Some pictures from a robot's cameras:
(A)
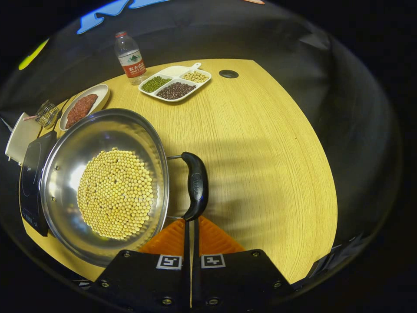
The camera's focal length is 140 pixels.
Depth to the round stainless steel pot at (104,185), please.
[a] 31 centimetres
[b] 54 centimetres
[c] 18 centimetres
[c] 18 centimetres
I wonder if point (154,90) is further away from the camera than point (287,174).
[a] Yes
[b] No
[a] Yes
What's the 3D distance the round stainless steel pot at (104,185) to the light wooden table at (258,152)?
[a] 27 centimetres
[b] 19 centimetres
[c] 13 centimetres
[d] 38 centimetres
[a] 27 centimetres
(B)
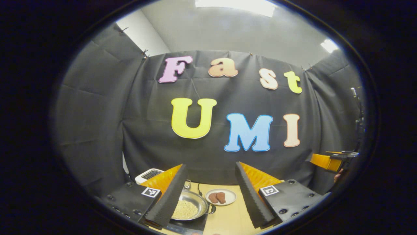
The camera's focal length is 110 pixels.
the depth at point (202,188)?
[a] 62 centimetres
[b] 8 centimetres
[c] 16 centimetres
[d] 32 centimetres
[a] 62 centimetres
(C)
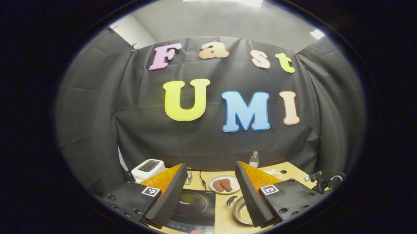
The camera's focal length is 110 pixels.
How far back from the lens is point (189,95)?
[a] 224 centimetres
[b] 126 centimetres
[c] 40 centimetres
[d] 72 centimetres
[d] 72 centimetres
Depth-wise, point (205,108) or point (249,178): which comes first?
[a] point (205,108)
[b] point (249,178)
[b] point (249,178)
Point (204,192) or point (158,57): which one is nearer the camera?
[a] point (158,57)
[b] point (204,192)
[b] point (204,192)
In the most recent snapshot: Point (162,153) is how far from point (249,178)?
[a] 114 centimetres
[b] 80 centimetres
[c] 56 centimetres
[b] 80 centimetres
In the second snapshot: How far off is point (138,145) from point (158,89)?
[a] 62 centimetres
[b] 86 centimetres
[a] 62 centimetres
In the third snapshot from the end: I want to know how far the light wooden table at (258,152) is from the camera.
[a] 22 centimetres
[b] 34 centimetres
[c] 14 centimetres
[a] 22 centimetres
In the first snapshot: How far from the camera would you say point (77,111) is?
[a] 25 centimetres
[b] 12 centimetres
[a] 25 centimetres
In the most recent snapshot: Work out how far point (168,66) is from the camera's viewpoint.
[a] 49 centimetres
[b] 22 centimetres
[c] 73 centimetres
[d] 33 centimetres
[c] 73 centimetres
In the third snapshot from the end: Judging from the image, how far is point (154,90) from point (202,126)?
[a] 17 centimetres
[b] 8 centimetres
[a] 17 centimetres
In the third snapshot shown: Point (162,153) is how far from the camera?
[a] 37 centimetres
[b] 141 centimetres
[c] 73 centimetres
[c] 73 centimetres
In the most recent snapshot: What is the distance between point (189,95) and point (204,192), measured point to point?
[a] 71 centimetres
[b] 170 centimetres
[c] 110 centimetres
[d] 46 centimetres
[a] 71 centimetres
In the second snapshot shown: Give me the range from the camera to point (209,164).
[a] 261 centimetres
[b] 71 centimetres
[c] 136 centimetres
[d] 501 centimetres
[b] 71 centimetres
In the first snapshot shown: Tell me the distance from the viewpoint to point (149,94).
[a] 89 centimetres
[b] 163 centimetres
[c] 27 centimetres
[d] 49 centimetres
[c] 27 centimetres
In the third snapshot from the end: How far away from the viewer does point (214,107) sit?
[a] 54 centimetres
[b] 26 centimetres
[b] 26 centimetres
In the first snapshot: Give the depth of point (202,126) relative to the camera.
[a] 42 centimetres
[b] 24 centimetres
[b] 24 centimetres
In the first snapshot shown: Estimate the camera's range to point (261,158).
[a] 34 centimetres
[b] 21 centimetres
[b] 21 centimetres
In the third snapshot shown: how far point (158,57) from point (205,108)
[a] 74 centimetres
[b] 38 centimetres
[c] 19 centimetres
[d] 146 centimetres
[a] 74 centimetres
